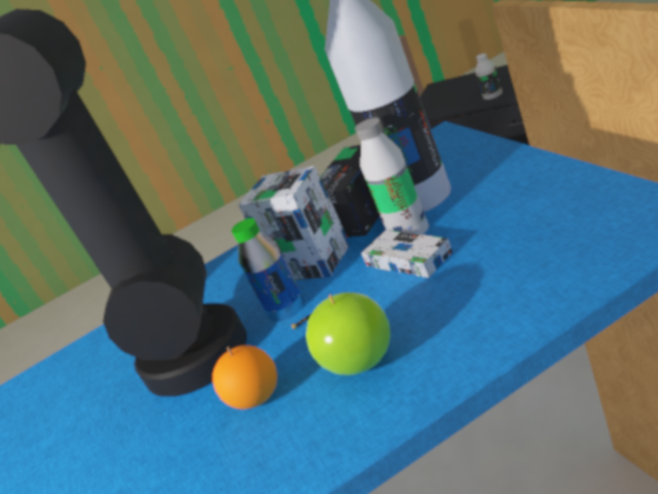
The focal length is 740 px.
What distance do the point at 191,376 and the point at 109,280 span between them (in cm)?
13.6

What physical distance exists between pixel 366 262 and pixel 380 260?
29mm

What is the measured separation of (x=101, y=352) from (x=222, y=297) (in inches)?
7.09

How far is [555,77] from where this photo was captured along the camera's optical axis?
3.729 feet

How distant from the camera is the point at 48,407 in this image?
3.039 feet

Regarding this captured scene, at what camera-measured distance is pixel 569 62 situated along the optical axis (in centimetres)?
109.0

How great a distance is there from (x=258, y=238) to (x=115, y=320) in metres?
0.182

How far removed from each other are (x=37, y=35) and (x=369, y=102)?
384 mm

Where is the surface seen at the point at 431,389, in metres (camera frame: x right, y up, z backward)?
(0.095, -0.132, -0.686)

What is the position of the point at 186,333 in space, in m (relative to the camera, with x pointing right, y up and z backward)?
(-0.154, -0.093, -0.804)

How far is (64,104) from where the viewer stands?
699 millimetres

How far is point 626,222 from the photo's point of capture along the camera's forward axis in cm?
78.6

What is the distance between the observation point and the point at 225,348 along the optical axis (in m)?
0.832

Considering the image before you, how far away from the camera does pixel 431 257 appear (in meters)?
0.841

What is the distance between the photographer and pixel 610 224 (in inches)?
31.29

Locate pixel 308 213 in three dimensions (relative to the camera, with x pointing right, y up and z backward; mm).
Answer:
(-25, 41, -898)

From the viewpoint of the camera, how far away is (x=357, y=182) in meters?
0.971
